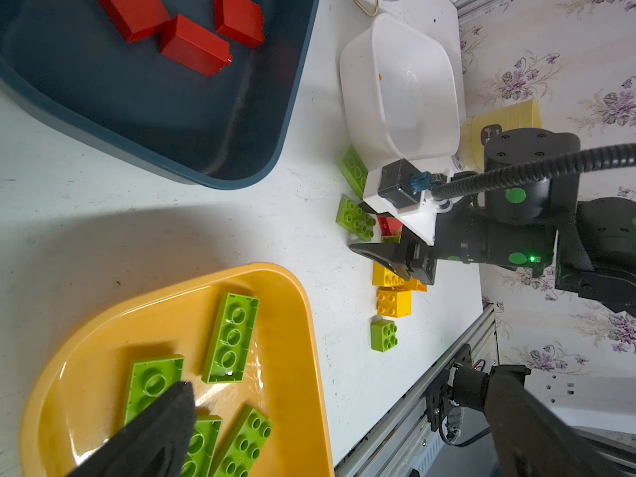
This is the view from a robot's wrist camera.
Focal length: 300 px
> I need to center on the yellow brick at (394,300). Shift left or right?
right
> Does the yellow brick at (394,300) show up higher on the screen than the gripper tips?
Yes
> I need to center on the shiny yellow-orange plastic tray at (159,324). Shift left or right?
left
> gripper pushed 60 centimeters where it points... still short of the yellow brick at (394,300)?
No
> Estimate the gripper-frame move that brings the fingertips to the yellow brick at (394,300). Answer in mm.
right by 71; down by 185; forward by 263
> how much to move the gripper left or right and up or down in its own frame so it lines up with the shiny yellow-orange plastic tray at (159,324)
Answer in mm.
left by 132; down by 73
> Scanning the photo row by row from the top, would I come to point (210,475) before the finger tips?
No
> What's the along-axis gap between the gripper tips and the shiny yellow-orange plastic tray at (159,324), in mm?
106
